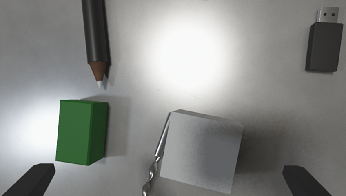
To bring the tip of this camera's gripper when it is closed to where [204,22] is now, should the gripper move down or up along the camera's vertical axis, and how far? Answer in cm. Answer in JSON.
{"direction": "up", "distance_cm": 8.9}

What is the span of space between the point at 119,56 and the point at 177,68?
2.06 inches

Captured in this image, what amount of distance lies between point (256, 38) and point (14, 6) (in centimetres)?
22.1

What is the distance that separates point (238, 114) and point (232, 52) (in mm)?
49

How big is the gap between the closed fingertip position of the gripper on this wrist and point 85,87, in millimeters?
139

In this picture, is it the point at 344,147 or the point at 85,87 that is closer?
the point at 344,147

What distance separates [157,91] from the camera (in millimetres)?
191

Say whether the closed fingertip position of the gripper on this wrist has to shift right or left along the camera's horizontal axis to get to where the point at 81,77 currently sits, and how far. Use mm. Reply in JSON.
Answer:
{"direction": "left", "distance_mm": 80}

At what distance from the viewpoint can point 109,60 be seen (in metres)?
0.198

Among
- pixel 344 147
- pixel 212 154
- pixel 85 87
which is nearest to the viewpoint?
pixel 212 154

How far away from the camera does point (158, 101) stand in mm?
191

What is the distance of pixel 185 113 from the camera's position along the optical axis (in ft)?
0.503

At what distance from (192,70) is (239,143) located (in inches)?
2.82

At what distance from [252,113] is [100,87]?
124mm

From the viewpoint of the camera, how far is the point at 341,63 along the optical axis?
0.547ft

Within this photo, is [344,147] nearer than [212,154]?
No

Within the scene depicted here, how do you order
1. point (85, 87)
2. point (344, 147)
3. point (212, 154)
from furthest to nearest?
point (85, 87), point (344, 147), point (212, 154)

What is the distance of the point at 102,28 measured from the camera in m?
0.190

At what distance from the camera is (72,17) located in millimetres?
205

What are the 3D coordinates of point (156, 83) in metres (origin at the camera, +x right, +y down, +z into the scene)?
(-0.014, -0.012, 0.191)

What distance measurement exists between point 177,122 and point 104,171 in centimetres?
9.3

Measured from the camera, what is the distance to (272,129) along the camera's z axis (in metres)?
0.175

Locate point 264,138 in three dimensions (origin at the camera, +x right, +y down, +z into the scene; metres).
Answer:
(0.070, 0.031, 0.176)

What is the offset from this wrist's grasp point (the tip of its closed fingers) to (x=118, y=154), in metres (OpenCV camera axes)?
(-0.045, 0.020, 0.105)

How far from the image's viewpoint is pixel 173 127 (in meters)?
0.150

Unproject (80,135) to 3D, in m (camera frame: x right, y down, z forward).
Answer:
(-0.071, 0.029, 0.175)
